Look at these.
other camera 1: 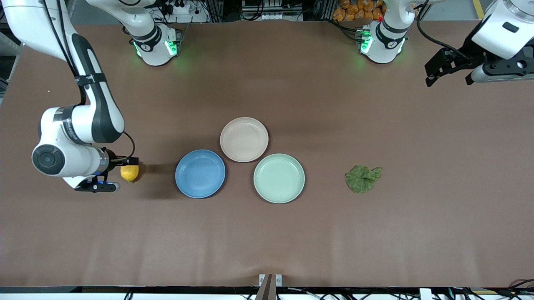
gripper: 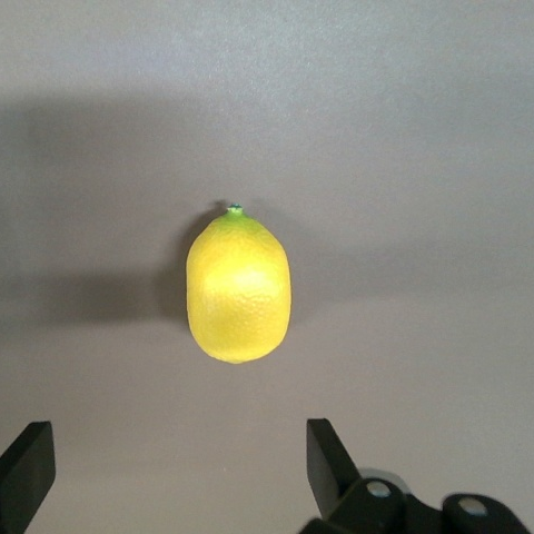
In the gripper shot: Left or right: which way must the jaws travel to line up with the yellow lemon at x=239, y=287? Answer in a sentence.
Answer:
For the yellow lemon at x=239, y=287, it's right.
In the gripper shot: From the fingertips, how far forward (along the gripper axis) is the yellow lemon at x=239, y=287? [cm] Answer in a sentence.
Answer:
It's 5.8 cm.
